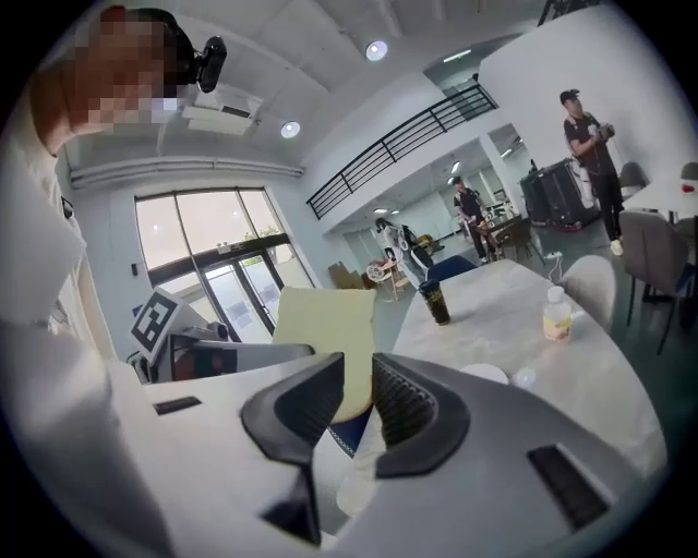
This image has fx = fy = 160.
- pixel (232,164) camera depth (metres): 2.9
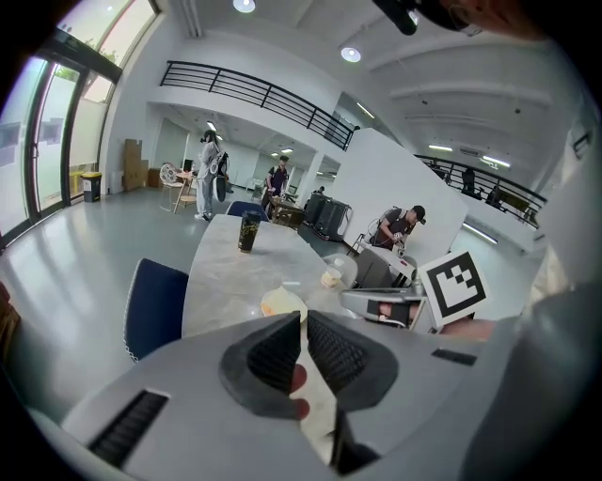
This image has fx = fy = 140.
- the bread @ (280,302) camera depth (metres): 0.4
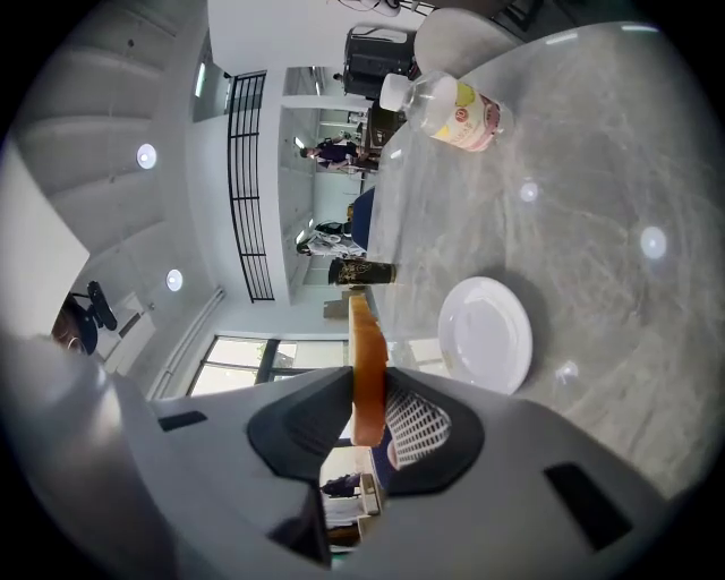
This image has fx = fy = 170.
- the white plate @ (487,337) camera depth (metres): 0.2
